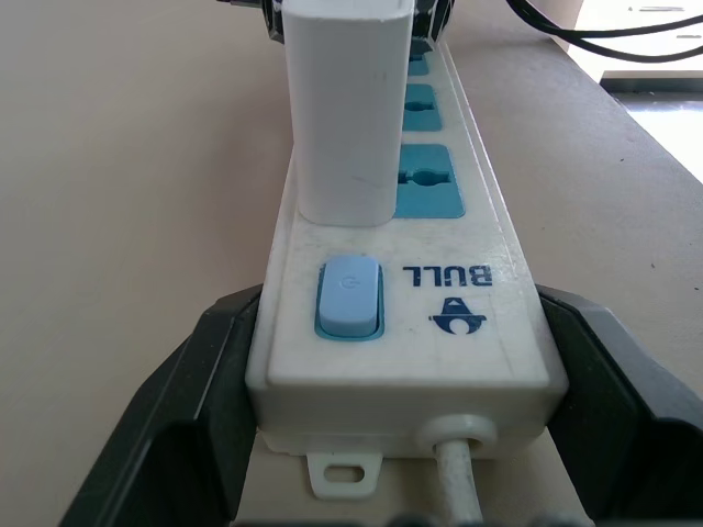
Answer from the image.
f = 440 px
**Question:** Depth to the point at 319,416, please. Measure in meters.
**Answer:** 0.08 meters

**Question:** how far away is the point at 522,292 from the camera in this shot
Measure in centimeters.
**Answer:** 9 centimeters

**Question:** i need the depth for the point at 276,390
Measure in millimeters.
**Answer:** 74 millimeters

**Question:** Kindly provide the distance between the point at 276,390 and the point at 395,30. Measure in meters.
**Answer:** 0.06 meters

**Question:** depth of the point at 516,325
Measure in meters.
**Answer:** 0.08 meters

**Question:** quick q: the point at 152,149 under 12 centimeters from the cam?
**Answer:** no

